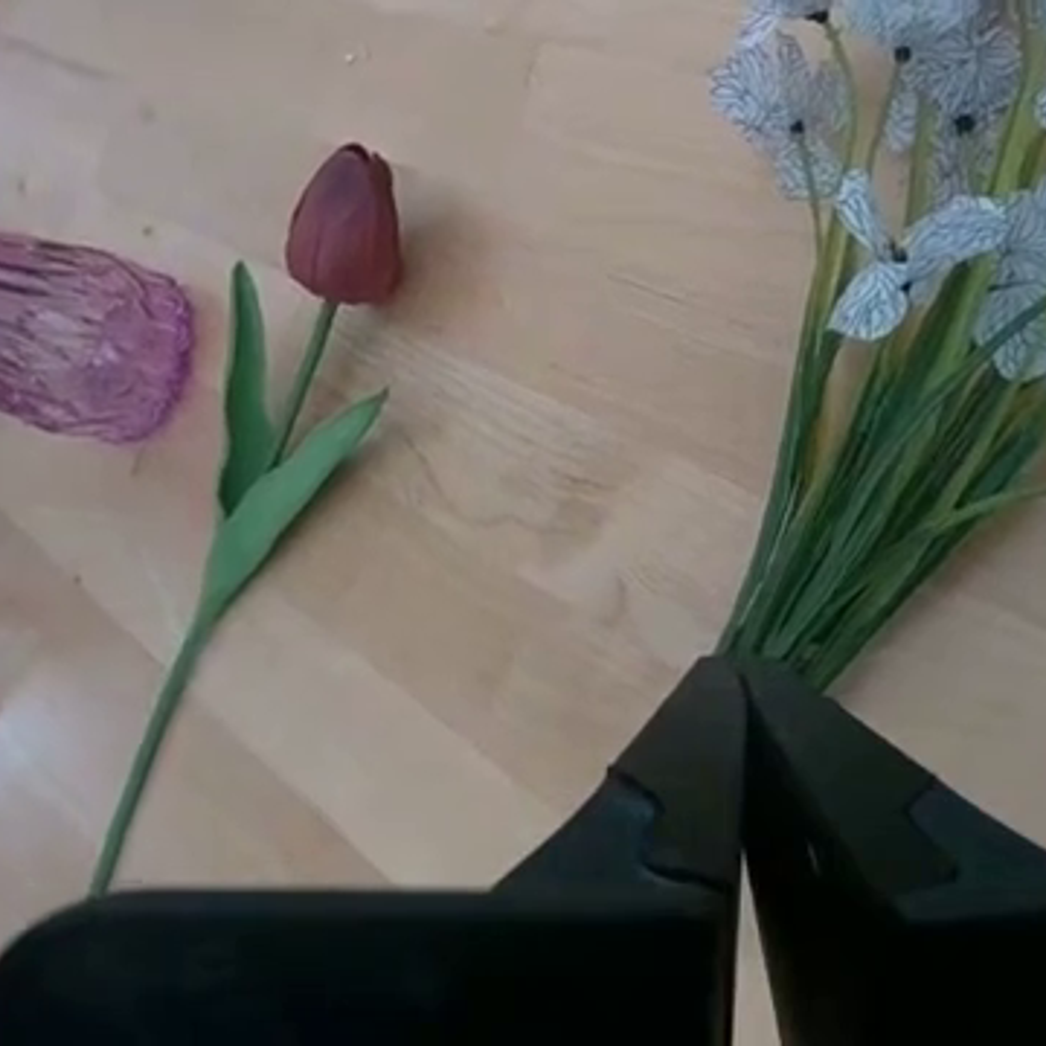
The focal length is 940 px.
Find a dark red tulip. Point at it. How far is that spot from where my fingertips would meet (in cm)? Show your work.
Where the fingertips would meet: at (746, 689), depth ≈ 10.9 cm
Dark red tulip: at (347, 230), depth ≈ 26.4 cm
Ahead = object depth - fingertip depth = 26.4 - 10.9 = 15.5 cm
Right of the fingertips ≈ -9.8 cm
Down from the fingertips ≈ -10.3 cm
Distance = √(ahead² + right² + down²) = √(15.5² + (-9.8)² + (-10.3)²) = 21.0 cm
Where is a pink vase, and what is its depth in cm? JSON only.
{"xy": [30, 321], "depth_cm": 30.0}
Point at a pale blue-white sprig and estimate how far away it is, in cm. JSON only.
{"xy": [902, 274], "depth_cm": 15.8}
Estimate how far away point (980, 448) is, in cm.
17.2
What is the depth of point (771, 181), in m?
0.229
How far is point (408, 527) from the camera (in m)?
0.273
